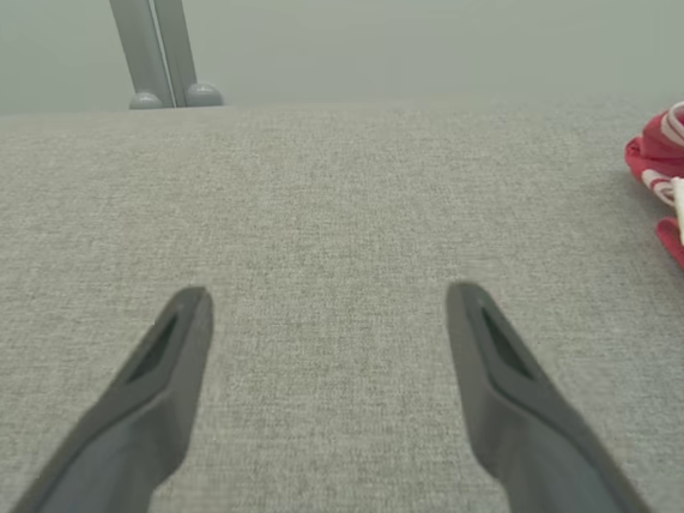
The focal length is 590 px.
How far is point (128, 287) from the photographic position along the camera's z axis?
21.5cm

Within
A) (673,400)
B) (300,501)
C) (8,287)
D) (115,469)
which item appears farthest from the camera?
(8,287)

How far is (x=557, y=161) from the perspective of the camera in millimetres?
286

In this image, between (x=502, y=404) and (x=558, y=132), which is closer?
(x=502, y=404)

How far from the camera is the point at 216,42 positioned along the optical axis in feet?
2.12

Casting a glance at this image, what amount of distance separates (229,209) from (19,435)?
12.3cm

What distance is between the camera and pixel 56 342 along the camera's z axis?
19.4cm

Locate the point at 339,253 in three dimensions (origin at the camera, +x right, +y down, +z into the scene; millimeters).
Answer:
(-1, -1, 230)

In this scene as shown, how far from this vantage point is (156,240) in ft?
0.77

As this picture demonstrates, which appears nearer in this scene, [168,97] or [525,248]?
[525,248]

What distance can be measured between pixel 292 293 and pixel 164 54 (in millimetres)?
532

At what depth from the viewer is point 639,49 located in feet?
2.17

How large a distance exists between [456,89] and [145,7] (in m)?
0.35

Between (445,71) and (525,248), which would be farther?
(445,71)

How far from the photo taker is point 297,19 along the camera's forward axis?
0.63 m

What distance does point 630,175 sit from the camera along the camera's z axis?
27.3 cm

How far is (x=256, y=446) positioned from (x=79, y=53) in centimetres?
60.7

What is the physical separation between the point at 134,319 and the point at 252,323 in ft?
0.14

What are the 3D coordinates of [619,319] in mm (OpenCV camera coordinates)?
(93, 21, 204)

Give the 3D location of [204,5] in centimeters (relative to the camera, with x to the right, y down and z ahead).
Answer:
(-14.6, -26.7, 61.8)

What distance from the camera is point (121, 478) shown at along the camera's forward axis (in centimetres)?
7.1

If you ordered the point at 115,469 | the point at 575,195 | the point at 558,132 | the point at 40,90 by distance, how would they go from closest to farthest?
1. the point at 115,469
2. the point at 575,195
3. the point at 558,132
4. the point at 40,90

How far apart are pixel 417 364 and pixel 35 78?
2.095 feet
